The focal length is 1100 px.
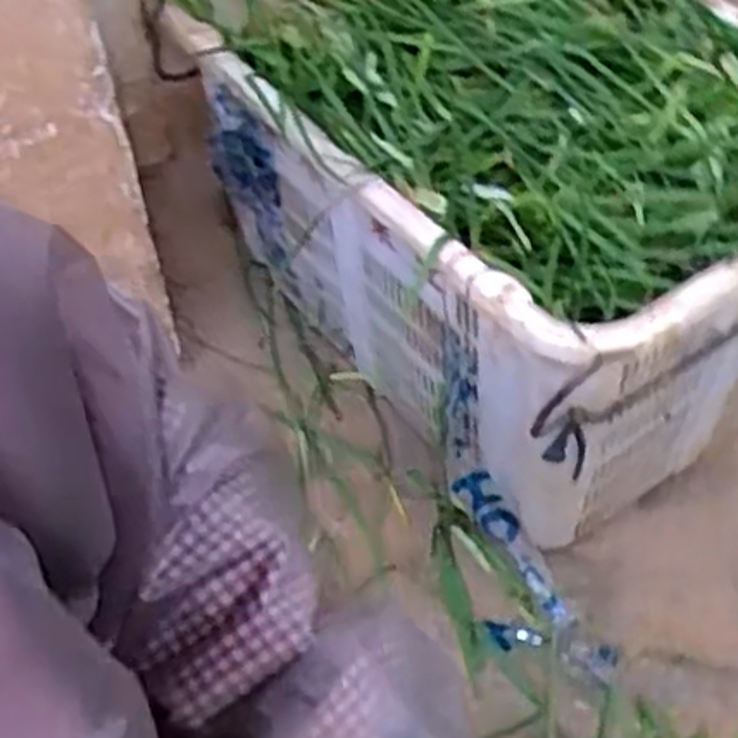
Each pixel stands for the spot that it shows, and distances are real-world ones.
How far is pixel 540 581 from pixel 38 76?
2.196 feet

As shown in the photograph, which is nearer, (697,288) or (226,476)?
(226,476)

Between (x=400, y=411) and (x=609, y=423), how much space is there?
1.119 feet

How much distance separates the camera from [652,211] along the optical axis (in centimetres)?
93.1

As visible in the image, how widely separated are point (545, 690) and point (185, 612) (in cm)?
67.8

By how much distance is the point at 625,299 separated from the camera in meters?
0.939

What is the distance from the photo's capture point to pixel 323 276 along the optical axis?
118.3 centimetres

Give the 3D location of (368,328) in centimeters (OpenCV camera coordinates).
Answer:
(0.0, -4.2, 115.4)

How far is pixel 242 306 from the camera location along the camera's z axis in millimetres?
1476

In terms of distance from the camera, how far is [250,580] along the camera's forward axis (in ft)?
1.433

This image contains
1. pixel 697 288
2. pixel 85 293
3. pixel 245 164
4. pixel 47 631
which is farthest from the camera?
pixel 245 164

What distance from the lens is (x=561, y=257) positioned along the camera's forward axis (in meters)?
0.925

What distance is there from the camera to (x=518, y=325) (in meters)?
0.842

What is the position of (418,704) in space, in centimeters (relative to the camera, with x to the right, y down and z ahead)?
(1.9, 13.1, 43.2)

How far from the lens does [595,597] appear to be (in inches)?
41.75

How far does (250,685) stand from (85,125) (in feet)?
2.412

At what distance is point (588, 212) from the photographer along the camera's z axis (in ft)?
3.098

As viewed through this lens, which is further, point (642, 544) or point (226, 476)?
point (642, 544)

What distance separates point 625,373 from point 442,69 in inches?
14.42

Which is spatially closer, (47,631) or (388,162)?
(47,631)

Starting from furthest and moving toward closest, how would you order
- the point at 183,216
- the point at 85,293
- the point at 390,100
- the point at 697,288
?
the point at 183,216 → the point at 390,100 → the point at 697,288 → the point at 85,293

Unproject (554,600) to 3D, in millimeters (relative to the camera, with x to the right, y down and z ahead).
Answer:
(183, 228, 1081)

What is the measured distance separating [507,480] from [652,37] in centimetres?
45.1
